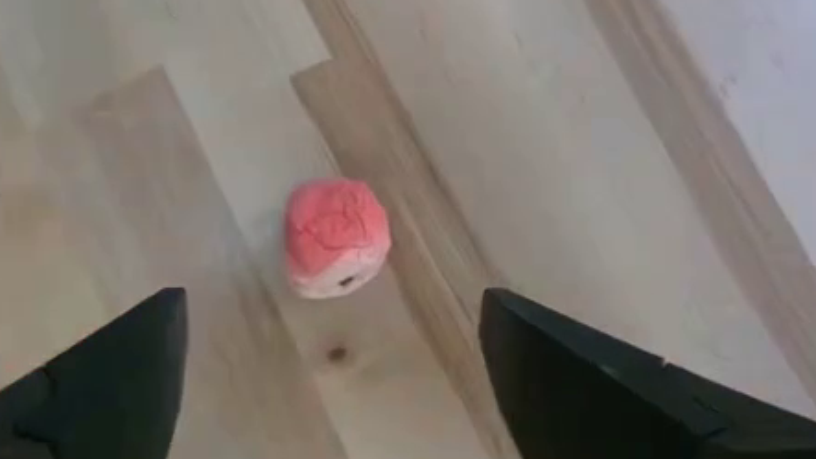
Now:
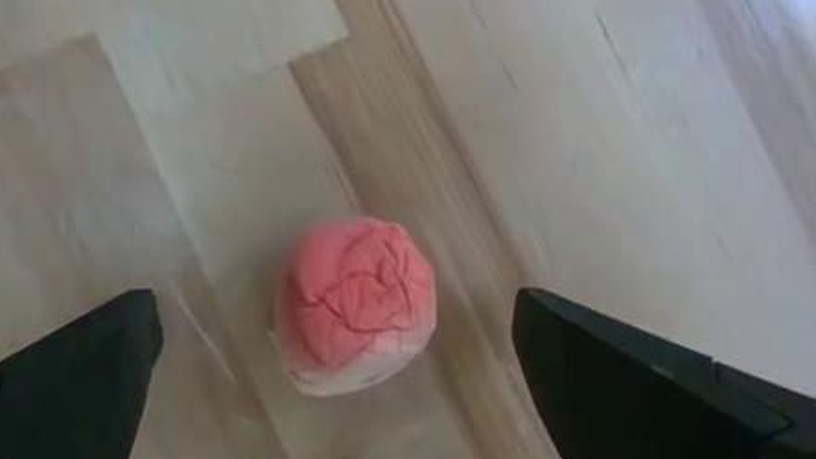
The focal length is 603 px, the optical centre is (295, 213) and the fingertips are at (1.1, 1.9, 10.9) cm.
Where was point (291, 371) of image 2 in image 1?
[294, 283]
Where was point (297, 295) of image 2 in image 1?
[291, 228]
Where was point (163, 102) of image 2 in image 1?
[207, 109]
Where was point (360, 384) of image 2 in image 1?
[339, 288]
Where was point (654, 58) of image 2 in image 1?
[558, 59]
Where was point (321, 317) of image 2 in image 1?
[306, 241]
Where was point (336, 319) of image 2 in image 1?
[315, 241]
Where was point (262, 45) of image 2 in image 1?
[271, 66]
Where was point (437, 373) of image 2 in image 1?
[398, 286]
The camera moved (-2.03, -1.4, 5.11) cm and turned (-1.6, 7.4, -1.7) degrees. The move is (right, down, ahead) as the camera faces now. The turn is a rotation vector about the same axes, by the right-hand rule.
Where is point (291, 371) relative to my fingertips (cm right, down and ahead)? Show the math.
Same point in image 1: (294, 283)
Lens distortion: small
Corrected for the turn = (294, 283) rotated by (1.6, -7.4, 1.7) degrees = (214, 265)
Parallax in y = 265 - 371 = -106 px
Pixels from centre = 265 - 213 = 52 px
Depth = (focal length * move down - pixels from centre * move ahead) / parallax = (603 * (-1.4) - 52 * 5.11) / (-106) = (-844.2 - 265.72) / (-106) = -1109.92 / (-106) = 10.5 cm
Right of the camera = (x - centre x) * depth / focal length = (291 - 295) * 10.5 / 603 = -0.1 cm
Down from the camera = (y - centre y) * depth / focal length = (371 - 213) * 10.5 / 603 = 2.8 cm
From the fingertips = (right, down, depth) - fingertips = (-0.1, 2.8, 10.5) - (1.1, 1.9, 10.9) = (-1.2, 0.9, -0.4) cm
Would the fingertips close on that exact spot? yes
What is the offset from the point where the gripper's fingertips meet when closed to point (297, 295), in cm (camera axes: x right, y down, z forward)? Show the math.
Same point in image 1: (291, 228)
Lens distortion: small
Corrected for the turn = (291, 228) rotated by (1.6, -7.4, 1.7) degrees = (212, 210)
Parallax in x = 212 - 297 = -85 px
Pixels from centre = 212 - 295 = -83 px
Depth = (focal length * move right - pixels from centre * move ahead) / parallax = (603 * (-2.03) - (-83) * 5.11) / (-85) = (-1224.09 - (-424.13)) / (-85) = -799.96 / (-85) = 9.4 cm
Right of the camera = (x - centre x) * depth / focal length = (297 - 295) * 9.4 / 603 = 0.0 cm
Down from the camera = (y - centre y) * depth / focal length = (295 - 213) * 9.4 / 603 = 1.3 cm
From the fingertips = (right, down, depth) - fingertips = (0.0, 1.3, 9.4) - (1.1, 1.9, 10.9) = (-1.1, -0.6, -1.5) cm
Would the fingertips close on that exact spot? maybe
